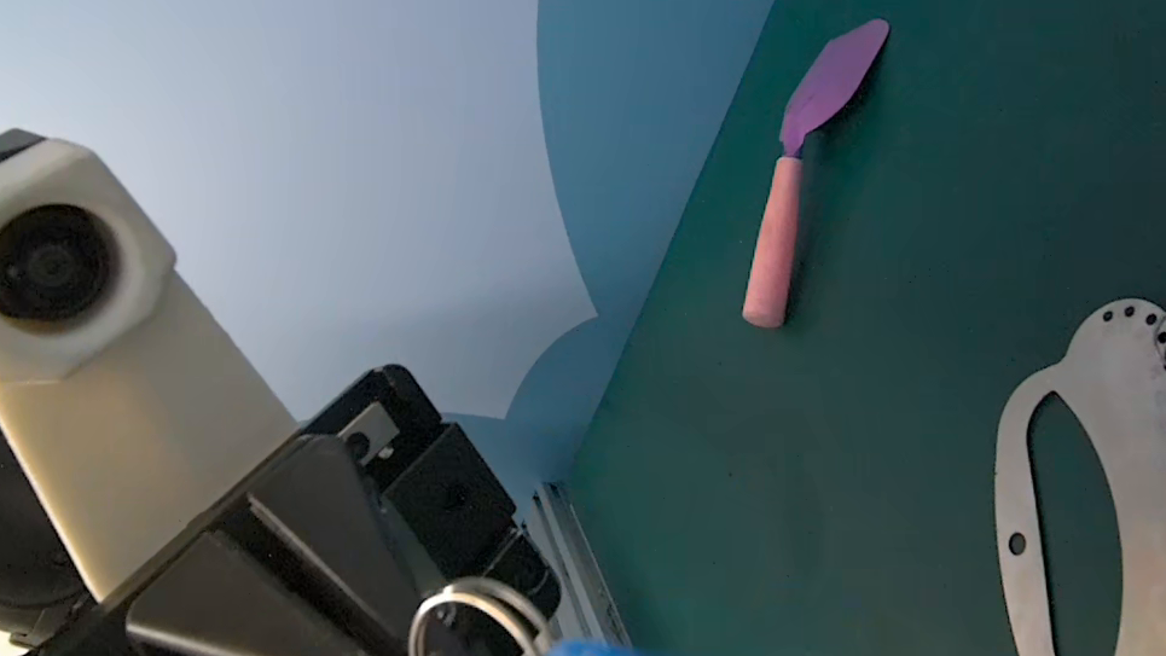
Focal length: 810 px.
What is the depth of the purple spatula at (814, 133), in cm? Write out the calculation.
Real span ≈ 19.9 cm
Edge pixels: (746, 320), (852, 30)
Span in pixels = √((852 − 746)² + (320 − 30)²) = 309 px
Distance = focal length × real span / span in pixels = 810 × 19.9 / 309 = 52.2 cm
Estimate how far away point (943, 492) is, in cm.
35.4
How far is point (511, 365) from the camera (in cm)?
76.5
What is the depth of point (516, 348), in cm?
76.2
